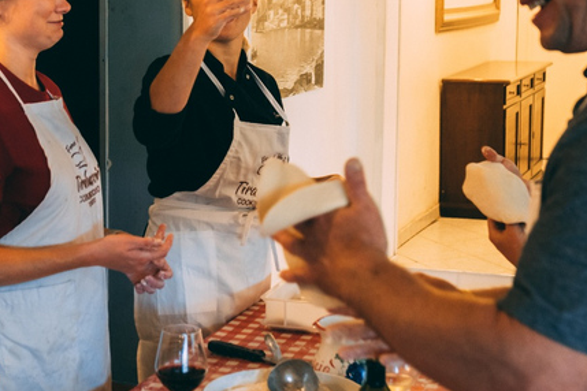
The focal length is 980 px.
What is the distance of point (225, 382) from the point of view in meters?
1.81

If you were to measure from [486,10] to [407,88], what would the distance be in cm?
267

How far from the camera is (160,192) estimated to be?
2782 mm

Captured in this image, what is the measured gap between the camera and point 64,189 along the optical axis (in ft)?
7.17

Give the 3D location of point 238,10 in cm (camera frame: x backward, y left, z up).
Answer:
(-248, 14, 47)

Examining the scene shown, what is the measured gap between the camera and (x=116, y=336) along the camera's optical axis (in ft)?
13.2

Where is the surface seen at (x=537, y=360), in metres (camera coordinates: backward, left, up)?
(-0.99, -0.24, -0.16)

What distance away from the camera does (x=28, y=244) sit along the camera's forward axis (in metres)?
2.13

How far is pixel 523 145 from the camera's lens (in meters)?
8.22

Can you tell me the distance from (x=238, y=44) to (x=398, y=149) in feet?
11.9

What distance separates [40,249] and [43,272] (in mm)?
51

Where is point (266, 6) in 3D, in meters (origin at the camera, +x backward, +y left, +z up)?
(-4.51, 0.13, 0.88)

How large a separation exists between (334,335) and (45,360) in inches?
40.6

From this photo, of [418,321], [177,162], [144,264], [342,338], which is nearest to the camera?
[418,321]

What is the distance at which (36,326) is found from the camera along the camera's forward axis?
2.18 meters

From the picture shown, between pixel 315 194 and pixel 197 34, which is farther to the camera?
pixel 197 34

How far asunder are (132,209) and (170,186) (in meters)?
1.18

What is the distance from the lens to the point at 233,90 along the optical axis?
9.31 feet

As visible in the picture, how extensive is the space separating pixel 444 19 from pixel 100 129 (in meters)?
4.11

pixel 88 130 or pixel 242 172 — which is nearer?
pixel 242 172

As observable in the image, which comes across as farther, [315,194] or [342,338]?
[342,338]

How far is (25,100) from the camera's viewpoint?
7.14ft

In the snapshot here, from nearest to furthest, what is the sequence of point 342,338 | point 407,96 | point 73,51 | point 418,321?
point 418,321, point 342,338, point 73,51, point 407,96
